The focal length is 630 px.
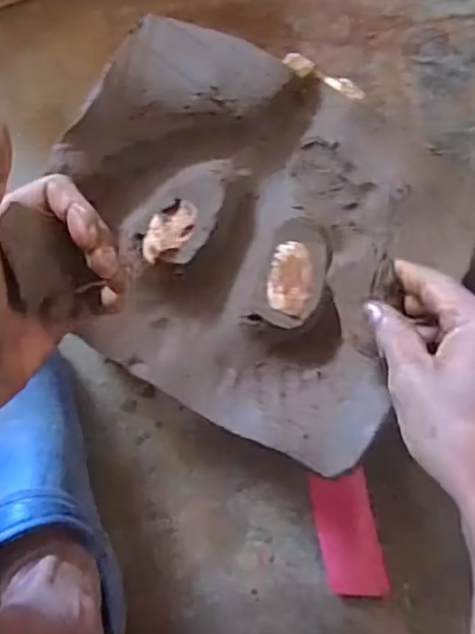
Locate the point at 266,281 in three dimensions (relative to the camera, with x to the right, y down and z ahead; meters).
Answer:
(0.021, -0.027, 0.475)

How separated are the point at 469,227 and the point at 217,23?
0.262 metres

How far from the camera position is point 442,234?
472 mm

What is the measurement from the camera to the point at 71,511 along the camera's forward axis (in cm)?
44.9

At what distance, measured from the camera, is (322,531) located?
0.552m

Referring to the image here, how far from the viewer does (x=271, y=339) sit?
48.0 cm

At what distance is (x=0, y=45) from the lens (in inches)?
19.38

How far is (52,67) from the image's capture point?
51.3 cm

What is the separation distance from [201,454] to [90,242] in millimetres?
271

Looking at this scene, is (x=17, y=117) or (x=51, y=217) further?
(x=17, y=117)

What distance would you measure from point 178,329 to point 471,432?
0.228m

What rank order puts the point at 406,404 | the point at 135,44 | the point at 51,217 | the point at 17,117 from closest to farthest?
the point at 51,217
the point at 406,404
the point at 135,44
the point at 17,117

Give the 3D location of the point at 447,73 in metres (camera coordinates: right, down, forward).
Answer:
(0.178, -0.208, 0.536)

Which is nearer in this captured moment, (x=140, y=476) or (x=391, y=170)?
(x=391, y=170)

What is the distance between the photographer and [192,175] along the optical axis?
473 millimetres

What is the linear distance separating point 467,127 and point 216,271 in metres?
0.249

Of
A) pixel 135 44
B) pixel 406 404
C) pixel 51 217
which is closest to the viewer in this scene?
pixel 51 217

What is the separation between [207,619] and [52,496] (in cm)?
18.3

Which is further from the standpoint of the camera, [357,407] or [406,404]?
[357,407]

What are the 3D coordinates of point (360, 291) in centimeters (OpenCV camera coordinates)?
(7.7, -1.8, 41.7)

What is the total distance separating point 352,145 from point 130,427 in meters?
0.285

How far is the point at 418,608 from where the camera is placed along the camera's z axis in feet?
1.836

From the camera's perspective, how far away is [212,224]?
46.3 centimetres
